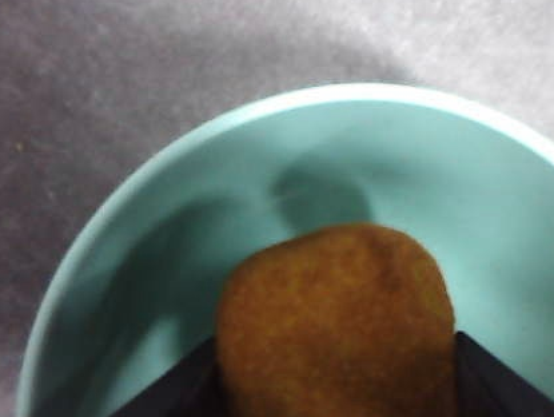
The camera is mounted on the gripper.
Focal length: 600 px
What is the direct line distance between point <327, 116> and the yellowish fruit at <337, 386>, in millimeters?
50
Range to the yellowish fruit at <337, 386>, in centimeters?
10.6
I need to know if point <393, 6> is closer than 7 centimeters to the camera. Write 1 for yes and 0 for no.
0
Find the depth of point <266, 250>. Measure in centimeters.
12.3
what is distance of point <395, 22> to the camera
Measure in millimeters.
166
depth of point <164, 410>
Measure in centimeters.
9.4
